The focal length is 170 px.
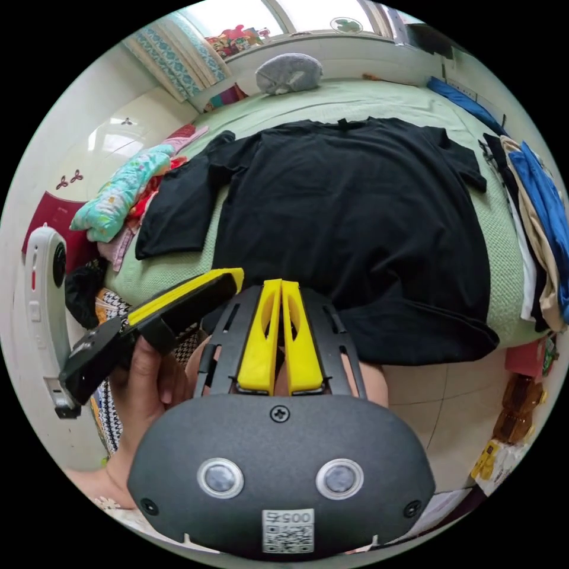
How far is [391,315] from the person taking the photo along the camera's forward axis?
16.9 centimetres

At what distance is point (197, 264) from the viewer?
1.030ft

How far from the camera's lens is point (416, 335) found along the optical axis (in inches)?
6.25

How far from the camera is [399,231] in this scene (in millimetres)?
186

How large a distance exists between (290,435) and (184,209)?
1.437 ft

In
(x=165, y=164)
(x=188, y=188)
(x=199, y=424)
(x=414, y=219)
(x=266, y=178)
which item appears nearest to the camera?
(x=199, y=424)

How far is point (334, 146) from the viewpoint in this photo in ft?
0.891

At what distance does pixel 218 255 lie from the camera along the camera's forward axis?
28.7 cm

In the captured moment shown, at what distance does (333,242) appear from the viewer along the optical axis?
0.703ft

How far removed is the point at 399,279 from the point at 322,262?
10.1cm

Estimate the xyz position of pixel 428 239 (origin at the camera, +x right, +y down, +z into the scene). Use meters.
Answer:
(0.189, -0.066, 0.165)

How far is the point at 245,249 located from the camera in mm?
267

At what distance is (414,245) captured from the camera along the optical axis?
171mm

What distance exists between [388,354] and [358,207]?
0.681 feet

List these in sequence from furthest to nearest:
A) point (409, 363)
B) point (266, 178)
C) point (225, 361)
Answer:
point (266, 178) → point (409, 363) → point (225, 361)

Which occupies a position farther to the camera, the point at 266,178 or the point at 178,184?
the point at 178,184

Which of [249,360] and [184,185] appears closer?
[249,360]

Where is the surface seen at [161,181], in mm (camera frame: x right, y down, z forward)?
(-449, -385, 416)

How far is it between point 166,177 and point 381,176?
65.8cm

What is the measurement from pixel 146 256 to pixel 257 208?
35.3cm

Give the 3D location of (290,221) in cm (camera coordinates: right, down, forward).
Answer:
(0.6, -10.7, 25.0)

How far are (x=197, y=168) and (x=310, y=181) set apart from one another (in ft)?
1.203

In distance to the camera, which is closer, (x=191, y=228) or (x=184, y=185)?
(x=191, y=228)
